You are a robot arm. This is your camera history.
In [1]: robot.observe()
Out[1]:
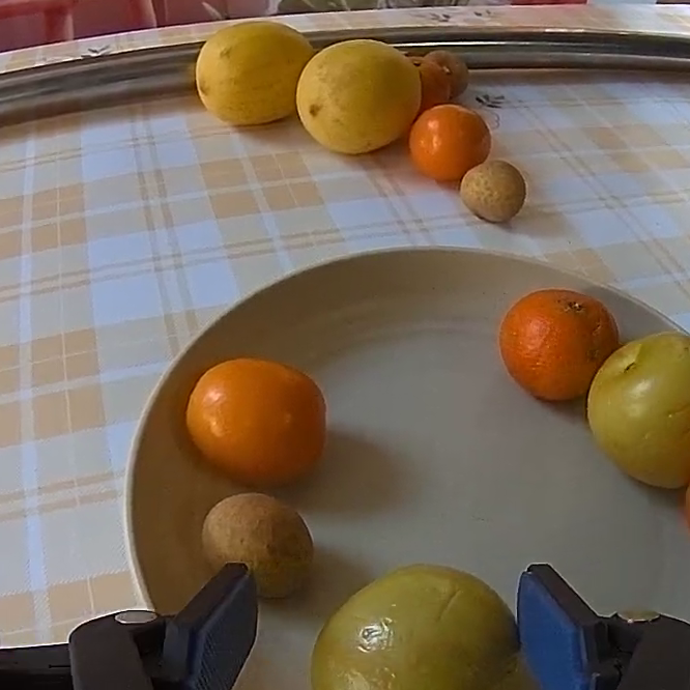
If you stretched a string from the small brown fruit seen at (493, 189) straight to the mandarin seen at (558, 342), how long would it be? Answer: Just about 109mm.
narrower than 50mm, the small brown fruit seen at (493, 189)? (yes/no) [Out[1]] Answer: Yes.
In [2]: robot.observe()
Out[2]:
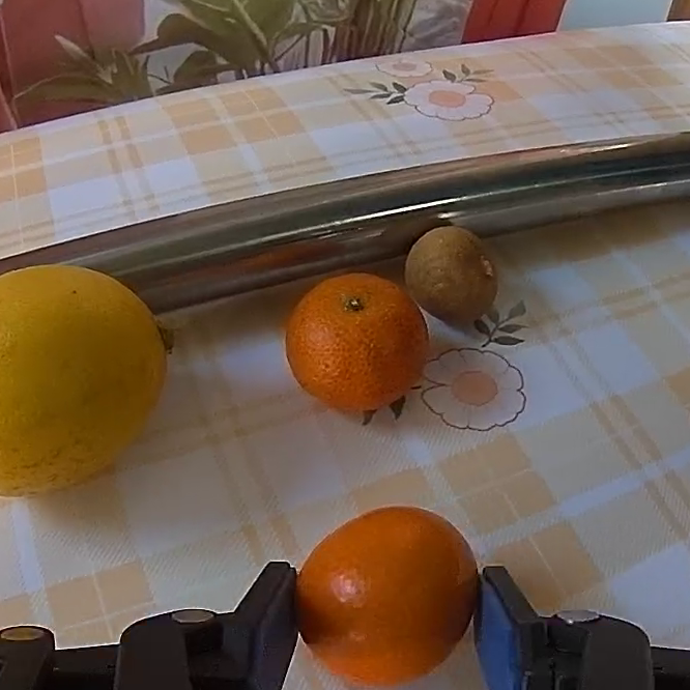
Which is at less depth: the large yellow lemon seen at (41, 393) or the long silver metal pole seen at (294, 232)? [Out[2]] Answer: The large yellow lemon is closer.
